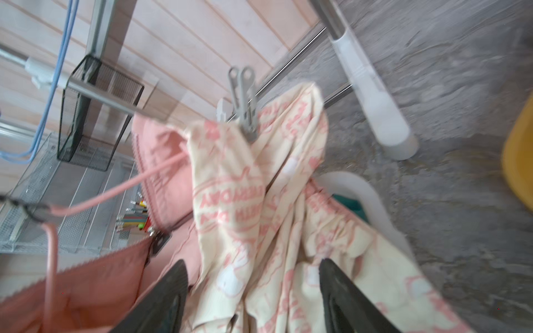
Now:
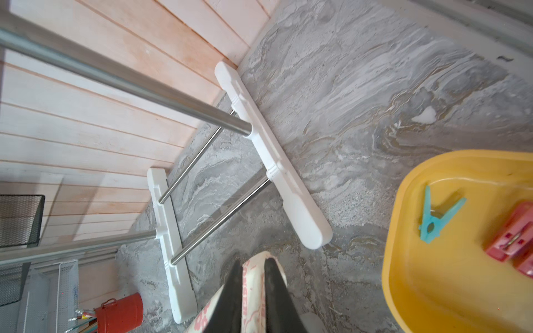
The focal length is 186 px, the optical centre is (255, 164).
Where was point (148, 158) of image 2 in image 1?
[222, 86]
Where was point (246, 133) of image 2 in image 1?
[337, 35]
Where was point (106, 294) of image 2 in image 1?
hidden
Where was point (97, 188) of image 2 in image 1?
[177, 103]
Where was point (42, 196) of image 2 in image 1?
[142, 87]
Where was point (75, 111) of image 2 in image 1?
[184, 14]
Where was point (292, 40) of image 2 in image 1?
out of view
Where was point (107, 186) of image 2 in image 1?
[184, 104]
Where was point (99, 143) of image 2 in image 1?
[192, 55]
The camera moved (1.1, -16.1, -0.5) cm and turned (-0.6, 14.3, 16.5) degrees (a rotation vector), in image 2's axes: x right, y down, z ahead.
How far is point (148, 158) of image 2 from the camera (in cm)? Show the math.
Same point in image 1: (222, 86)
Lens distortion: small, but non-square pixels can throw off triangulation
Depth by eye ≈ 54.9 cm
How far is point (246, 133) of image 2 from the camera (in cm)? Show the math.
Same point in image 1: (337, 35)
Lens distortion: small, but non-square pixels can throw off triangulation
Depth by eye ≈ 30.8 cm
